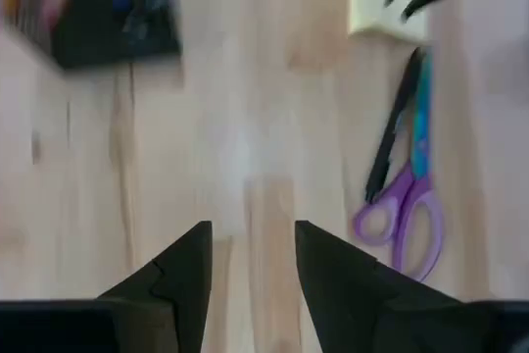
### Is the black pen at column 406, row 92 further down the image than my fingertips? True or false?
False.

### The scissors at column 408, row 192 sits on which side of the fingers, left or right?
Right for the scissors at column 408, row 192.

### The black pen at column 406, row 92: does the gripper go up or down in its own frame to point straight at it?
Go up.

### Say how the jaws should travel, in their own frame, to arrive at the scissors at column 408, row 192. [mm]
Move 146 mm right, 47 mm down and 153 mm forward.

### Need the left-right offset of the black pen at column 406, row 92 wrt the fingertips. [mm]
Close to 147 mm right.

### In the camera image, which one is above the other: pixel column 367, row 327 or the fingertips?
The fingertips appear above pixel column 367, row 327 in the camera image.

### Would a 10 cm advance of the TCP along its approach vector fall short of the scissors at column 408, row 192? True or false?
True

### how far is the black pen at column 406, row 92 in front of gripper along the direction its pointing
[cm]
Roughly 18.8 cm ahead of the tips.

